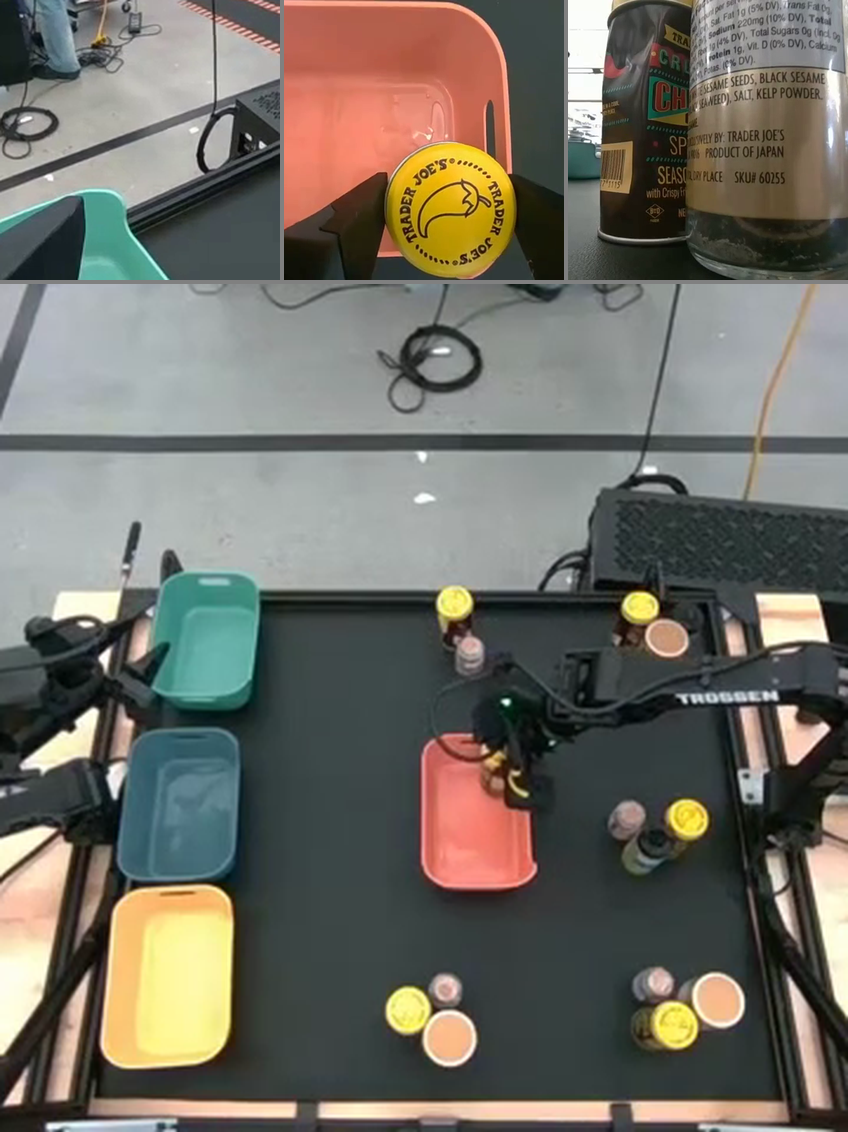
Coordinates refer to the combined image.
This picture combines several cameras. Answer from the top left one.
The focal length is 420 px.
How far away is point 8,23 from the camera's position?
7.462 ft

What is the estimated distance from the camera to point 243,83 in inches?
93.84

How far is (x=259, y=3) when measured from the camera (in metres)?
3.429

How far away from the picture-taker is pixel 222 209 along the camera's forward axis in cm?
46.2

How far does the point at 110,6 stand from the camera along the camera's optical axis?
135.34 inches

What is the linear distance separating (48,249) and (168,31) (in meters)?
3.059

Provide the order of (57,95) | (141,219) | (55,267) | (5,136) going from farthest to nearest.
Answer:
1. (57,95)
2. (5,136)
3. (141,219)
4. (55,267)

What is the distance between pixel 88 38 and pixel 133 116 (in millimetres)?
1038

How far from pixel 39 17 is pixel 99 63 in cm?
49.1

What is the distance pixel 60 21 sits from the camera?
7.700 feet

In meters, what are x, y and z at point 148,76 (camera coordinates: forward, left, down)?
(2.499, -0.052, -0.371)

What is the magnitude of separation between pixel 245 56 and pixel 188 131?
0.918 meters

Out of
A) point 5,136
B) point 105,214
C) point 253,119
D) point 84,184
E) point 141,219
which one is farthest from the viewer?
point 5,136

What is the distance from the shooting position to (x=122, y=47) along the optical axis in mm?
2829

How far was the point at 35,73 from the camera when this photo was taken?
2536 mm

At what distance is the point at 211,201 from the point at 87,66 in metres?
2.262

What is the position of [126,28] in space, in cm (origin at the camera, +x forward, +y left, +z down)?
(308.9, 9.7, -81.7)

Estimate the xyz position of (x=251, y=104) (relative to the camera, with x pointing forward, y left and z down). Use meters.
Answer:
(1.147, -0.308, -0.097)

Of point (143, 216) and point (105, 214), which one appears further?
point (143, 216)

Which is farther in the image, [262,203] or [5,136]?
[5,136]

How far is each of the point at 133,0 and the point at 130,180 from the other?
217.9 cm

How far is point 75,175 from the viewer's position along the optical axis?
5.941ft
